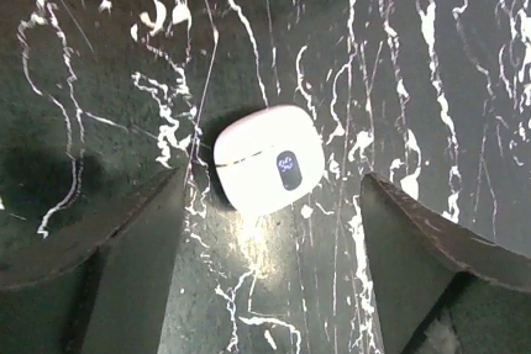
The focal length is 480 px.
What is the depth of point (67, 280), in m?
0.067
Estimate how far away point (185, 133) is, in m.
0.219
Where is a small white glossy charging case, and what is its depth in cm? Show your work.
Pixel: (268, 153)
Endpoints: (248, 116), (291, 202)
Size in pixels = sqrt((291 - 248)^2 + (202 - 116)^2) = 96 px
Actual size ≈ 4.4 cm
Distance = focal length * actual size / size in pixels = 480 * 4.4 / 96 = 22.0 cm
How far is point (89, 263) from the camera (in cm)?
7.7
